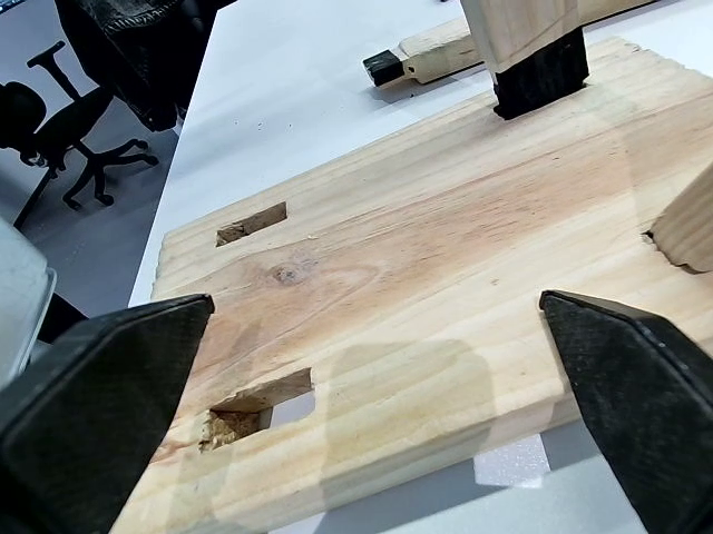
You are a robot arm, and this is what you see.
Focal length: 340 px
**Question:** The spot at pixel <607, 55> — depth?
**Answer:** Depth: 15.6 cm.

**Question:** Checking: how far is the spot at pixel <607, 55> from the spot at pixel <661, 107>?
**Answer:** Just about 5.1 cm.

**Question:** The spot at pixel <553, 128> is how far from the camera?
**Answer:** It's roughly 13.8 cm from the lens.

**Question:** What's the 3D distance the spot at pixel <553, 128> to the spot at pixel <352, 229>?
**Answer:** The distance is about 9.2 cm.

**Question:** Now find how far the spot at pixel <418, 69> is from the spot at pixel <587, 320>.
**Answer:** It comes to 23.8 cm.

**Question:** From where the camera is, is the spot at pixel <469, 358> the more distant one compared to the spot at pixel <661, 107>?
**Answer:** No

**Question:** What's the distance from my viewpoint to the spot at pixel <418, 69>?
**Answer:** About 24.7 cm.

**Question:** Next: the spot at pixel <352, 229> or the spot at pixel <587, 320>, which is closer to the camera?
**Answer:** It looks like the spot at pixel <587, 320> is nearer.

